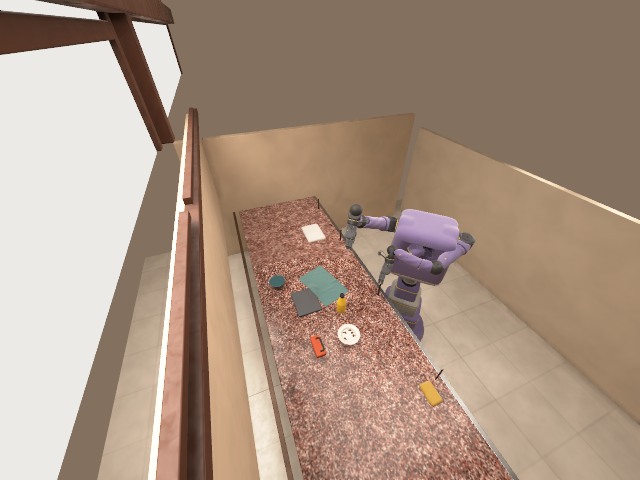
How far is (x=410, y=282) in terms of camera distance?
211.7cm

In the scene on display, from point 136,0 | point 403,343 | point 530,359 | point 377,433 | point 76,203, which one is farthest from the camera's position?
point 530,359

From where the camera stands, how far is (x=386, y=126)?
322.0 cm

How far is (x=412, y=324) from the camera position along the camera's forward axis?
2255 mm

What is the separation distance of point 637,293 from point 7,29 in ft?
10.417

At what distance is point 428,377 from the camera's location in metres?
1.477

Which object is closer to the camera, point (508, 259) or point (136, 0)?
point (136, 0)

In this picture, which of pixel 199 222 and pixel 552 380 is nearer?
pixel 199 222

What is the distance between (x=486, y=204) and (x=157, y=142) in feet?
10.288

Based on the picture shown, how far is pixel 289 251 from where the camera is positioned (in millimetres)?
2317

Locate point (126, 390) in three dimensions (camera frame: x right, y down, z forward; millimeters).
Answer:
(-1735, 1350, 2244)

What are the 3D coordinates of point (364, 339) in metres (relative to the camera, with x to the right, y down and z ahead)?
(0.295, 0.660, 1.659)

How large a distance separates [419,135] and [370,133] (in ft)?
2.714

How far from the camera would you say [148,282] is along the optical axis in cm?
319.9

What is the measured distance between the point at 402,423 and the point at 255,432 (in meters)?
1.313

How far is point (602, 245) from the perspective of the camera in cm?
197.2

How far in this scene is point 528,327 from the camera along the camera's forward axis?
2685 millimetres

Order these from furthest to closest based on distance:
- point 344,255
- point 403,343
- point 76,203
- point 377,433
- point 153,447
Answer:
point 344,255
point 403,343
point 377,433
point 153,447
point 76,203

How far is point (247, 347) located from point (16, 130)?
2613mm

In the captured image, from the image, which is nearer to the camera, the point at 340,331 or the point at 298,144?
the point at 340,331

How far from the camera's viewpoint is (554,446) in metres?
1.924

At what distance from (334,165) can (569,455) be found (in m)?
3.407

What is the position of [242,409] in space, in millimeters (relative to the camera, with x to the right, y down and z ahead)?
(-362, 793, 1170)
